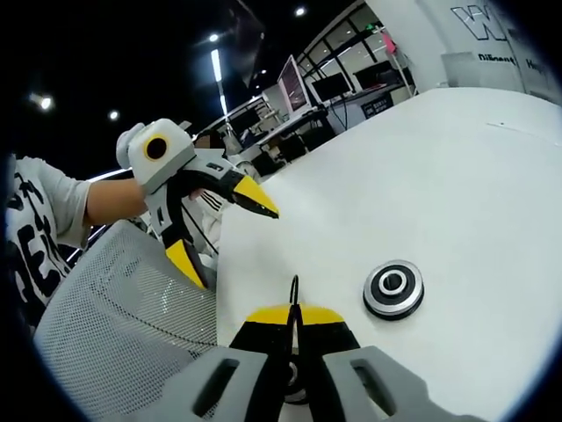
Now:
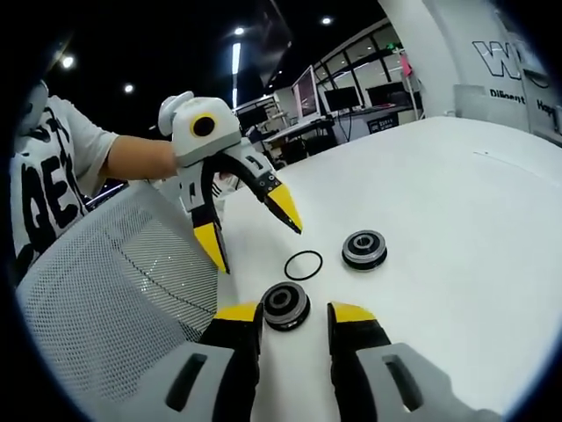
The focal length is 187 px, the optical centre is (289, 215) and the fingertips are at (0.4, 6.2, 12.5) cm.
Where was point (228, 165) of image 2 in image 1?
[192, 180]
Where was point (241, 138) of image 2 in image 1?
[196, 151]
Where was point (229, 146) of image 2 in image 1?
[188, 161]
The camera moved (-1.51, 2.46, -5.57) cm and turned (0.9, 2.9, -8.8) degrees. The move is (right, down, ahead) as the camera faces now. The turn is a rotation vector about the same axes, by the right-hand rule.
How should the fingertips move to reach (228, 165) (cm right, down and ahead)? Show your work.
In image 1: (192, 180)
Lens distortion: large, but it mostly cancels out here
Corrected for the turn = (192, 180) rotated by (-0.9, -2.9, 8.8) degrees = (187, 167)
Shift in x = 187 - 228 = -41 px
Pixels from centre = 187 - 289 = -102 px
Depth = (focal length * move right - pixels from centre * move ahead) / shift = (187 * (-1.51) - (-102) * (-5.57)) / (-41) = (-282.37 - 568.14) / (-41) = -850.51 / (-41) = 20.7 cm
Right of the camera: about -7.2 cm
Down from the camera: about -5.9 cm
From the fingertips = (right, down, depth) - fingertips = (-7.2, -5.9, 20.7) - (0.4, 6.2, 12.5) = (-7.6, -12.1, 8.2) cm
If I closed now, would that point be between the fingertips? no
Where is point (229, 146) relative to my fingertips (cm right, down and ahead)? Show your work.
In image 1: (188, 161)
Lens distortion: too large to triangulate
Depth: about 19.8 cm
Right of the camera: about -6.9 cm
Down from the camera: about -8.0 cm
From the fingertips = (right, down, depth) - fingertips = (-6.9, -8.0, 19.8) - (0.4, 6.2, 12.5) = (-7.3, -14.2, 7.3) cm
If I closed now, would that point be between the fingertips? no
